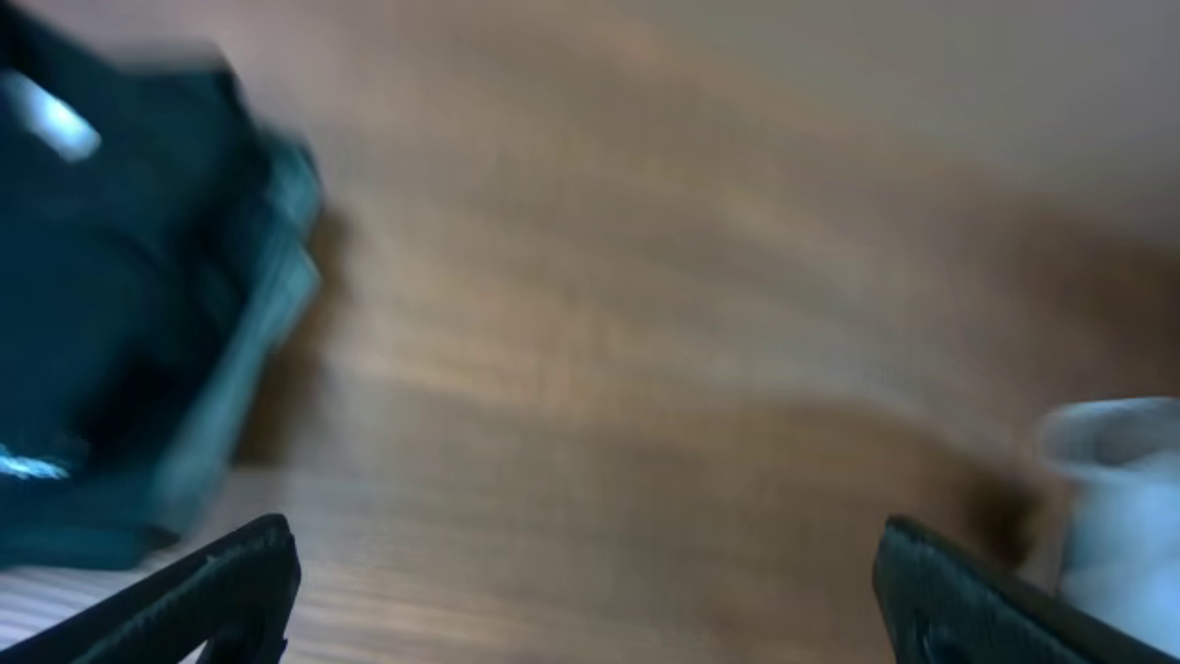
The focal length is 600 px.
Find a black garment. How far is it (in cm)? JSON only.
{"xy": [128, 332], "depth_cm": 25.2}
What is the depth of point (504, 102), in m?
0.49
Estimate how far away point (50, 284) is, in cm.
24.4
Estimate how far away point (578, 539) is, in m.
0.41
